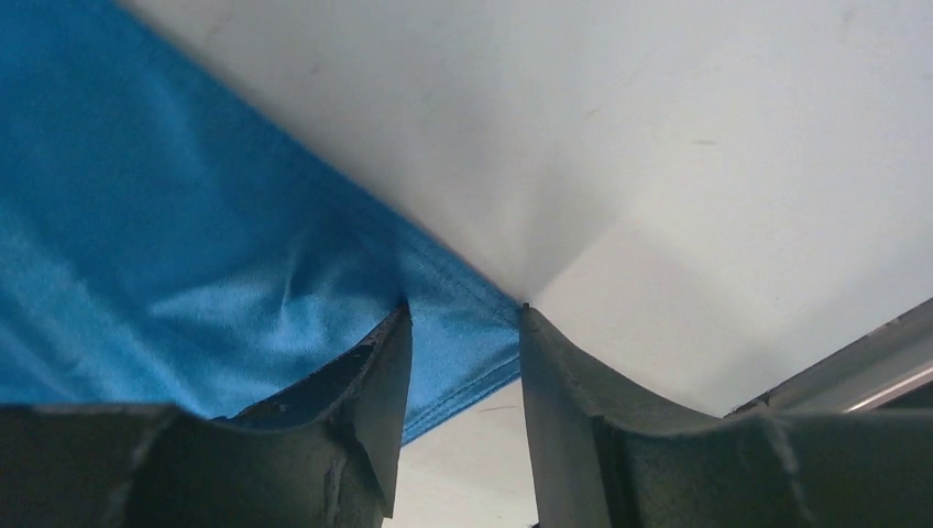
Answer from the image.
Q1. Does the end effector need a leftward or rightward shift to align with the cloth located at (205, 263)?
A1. left

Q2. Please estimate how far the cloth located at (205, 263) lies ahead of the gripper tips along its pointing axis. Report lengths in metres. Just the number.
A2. 0.005

